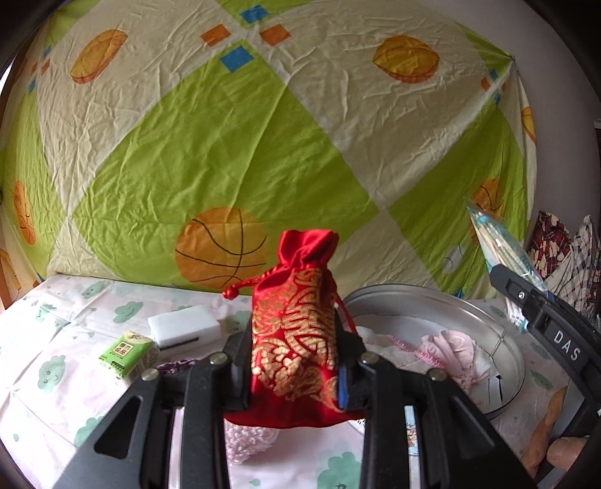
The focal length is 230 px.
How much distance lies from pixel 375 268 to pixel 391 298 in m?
0.077

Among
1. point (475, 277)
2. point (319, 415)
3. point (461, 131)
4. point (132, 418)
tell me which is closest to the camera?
point (132, 418)

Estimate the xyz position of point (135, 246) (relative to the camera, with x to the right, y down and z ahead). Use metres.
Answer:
(-0.260, -0.017, 0.311)

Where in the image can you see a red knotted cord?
(230,292)

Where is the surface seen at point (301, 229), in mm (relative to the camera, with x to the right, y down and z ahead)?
(11, -41, 343)

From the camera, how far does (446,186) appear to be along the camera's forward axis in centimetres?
36.2

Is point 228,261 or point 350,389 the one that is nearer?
point 350,389

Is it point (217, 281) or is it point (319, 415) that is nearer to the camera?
point (319, 415)

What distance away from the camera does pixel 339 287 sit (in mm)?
417

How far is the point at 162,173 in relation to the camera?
276mm

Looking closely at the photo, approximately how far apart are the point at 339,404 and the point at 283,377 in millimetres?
23

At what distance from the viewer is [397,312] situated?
36.5cm

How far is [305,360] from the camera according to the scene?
0.081 metres

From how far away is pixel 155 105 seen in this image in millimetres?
236

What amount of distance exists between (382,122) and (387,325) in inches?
12.64

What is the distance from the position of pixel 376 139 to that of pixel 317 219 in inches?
6.19

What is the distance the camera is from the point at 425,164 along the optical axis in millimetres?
321

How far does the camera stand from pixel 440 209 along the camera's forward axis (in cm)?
38.1

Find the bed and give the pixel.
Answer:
(56, 339)
